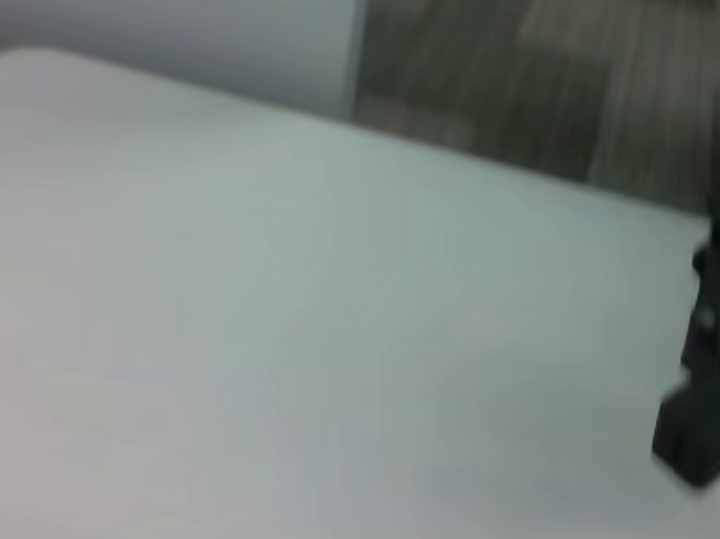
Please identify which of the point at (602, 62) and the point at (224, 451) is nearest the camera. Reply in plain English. The point at (224, 451), by the look of it.
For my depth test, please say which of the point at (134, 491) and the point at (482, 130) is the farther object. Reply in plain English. It's the point at (482, 130).
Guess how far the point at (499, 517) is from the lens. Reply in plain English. Its depth is about 41 cm.
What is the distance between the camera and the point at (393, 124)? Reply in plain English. Estimated at 212 cm.
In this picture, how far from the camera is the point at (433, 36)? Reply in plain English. 245 cm or so.
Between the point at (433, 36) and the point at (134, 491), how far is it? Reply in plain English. Roughly 214 cm.
